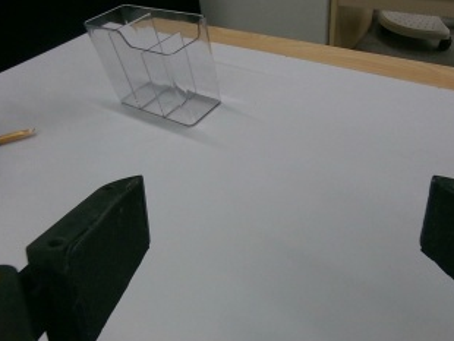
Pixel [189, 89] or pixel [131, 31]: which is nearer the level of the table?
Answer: It's pixel [189, 89].
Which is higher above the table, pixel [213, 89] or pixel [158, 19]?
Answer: It's pixel [158, 19].
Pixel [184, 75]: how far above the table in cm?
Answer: It's 5.8 cm up.
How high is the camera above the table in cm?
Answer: It's 20.7 cm up.
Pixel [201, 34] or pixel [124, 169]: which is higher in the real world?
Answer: It's pixel [201, 34].
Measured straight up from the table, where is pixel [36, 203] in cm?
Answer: It's 0.0 cm up.
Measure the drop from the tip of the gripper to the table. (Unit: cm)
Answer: I'd estimate 12.3 cm.
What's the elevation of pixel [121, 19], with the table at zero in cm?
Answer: It's 8.9 cm up.
